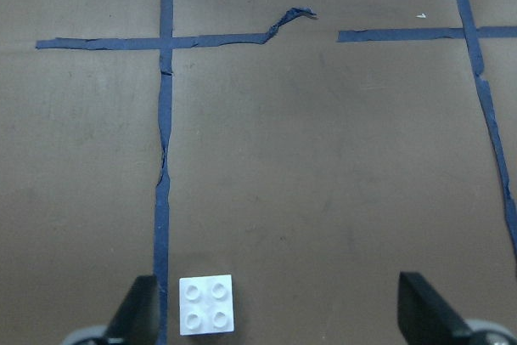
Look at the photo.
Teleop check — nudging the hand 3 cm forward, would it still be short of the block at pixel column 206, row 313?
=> yes
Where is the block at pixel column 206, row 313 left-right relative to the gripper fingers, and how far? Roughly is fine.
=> left 4 cm
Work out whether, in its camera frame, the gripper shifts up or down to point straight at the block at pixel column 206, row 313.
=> down
